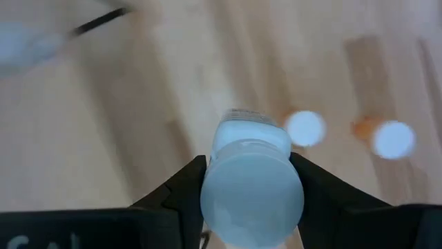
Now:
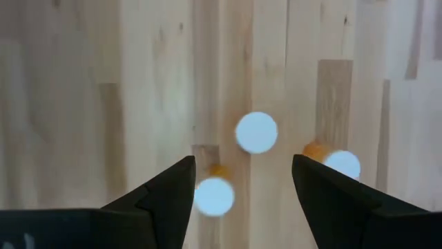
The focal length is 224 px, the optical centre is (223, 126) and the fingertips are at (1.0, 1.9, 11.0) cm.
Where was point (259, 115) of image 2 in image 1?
[303, 116]
